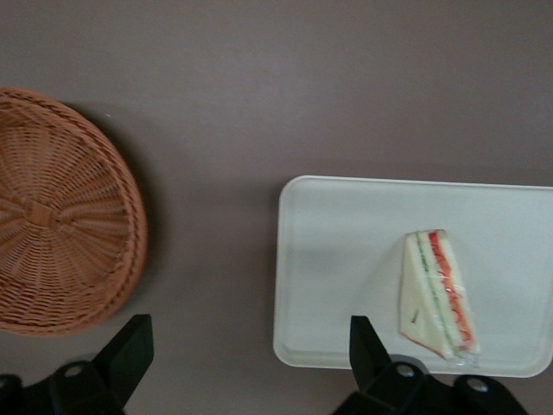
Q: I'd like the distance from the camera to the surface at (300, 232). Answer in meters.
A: 0.43
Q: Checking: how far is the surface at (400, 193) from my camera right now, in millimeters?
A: 414
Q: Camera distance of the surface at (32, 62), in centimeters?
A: 39
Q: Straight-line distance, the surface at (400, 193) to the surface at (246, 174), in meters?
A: 0.19
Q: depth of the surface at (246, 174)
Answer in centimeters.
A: 42
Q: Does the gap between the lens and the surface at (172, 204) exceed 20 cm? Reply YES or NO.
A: YES.
